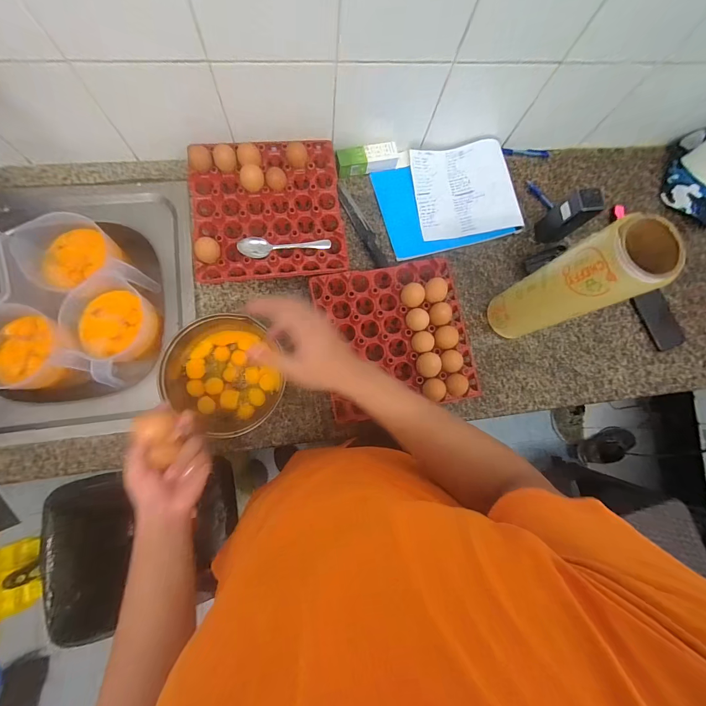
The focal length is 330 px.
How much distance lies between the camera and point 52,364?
1.961 ft

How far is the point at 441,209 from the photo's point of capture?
731 mm

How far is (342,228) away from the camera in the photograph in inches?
25.28

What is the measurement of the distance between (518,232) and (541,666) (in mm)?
777

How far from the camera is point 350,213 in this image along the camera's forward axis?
710mm

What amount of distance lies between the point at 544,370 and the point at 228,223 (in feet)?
2.367

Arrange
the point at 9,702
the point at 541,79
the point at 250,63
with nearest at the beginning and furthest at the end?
1. the point at 250,63
2. the point at 541,79
3. the point at 9,702

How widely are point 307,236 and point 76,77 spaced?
1.400 ft

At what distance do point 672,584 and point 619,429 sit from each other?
67.66 inches

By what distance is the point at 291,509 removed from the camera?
0.355 metres

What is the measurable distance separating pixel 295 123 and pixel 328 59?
0.457 ft

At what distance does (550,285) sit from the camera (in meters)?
0.511

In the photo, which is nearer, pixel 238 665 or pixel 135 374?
pixel 238 665

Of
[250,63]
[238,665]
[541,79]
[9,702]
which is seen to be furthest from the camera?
[9,702]

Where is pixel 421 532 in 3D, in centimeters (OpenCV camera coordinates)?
(5.3, 13.8, 24.8)

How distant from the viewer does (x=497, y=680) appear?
15.6cm

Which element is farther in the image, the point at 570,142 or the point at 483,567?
the point at 570,142

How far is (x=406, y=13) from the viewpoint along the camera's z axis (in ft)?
1.686

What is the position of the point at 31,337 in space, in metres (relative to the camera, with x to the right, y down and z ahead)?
(-0.624, -0.028, 0.631)

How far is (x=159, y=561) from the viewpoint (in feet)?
1.287

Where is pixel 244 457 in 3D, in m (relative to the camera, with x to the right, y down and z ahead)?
(-0.464, 0.447, 1.384)

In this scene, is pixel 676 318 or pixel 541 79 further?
pixel 676 318

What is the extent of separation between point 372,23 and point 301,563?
0.741m
